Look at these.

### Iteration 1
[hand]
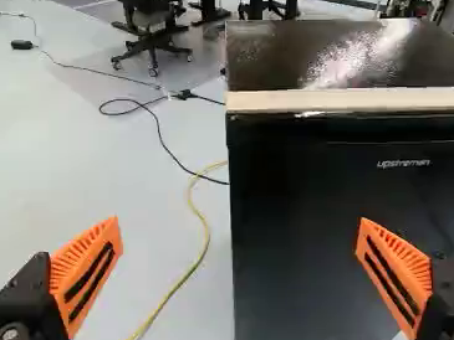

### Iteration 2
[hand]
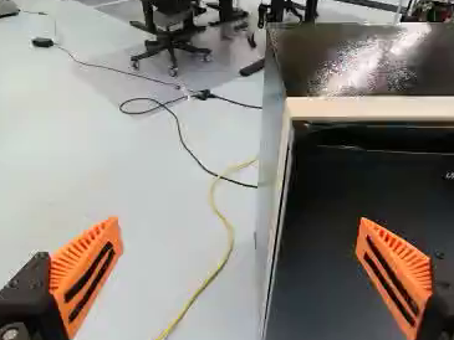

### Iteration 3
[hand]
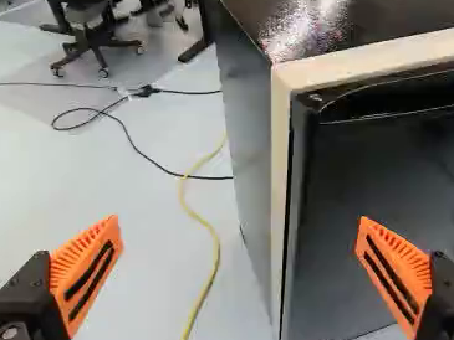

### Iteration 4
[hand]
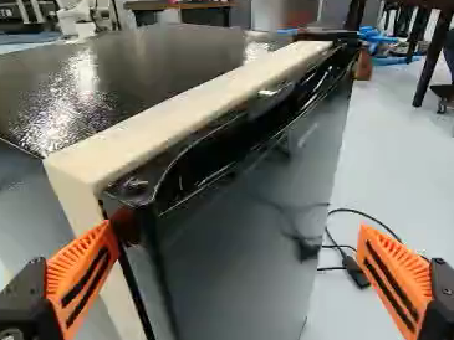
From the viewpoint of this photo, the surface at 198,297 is 22.5 cm away.
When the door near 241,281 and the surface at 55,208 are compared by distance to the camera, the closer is the surface at 55,208.
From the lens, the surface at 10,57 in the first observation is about 268.2 cm away.
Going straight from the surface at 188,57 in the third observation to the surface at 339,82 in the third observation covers 202.1 cm.
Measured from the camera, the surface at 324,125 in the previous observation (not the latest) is 24.0 cm away.
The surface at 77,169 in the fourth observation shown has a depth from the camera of 17.1 cm.
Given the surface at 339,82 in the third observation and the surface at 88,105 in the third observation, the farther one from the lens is the surface at 88,105 in the third observation.
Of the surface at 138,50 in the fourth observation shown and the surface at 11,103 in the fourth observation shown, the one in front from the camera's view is the surface at 11,103 in the fourth observation shown.
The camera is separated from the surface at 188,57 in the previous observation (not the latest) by 209.9 cm.
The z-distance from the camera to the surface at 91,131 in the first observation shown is 174.2 cm.
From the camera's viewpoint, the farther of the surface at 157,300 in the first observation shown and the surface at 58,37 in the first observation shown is the surface at 58,37 in the first observation shown.
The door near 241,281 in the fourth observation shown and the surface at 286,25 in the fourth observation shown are 374.3 cm apart.
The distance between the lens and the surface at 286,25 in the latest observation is 347.5 cm.
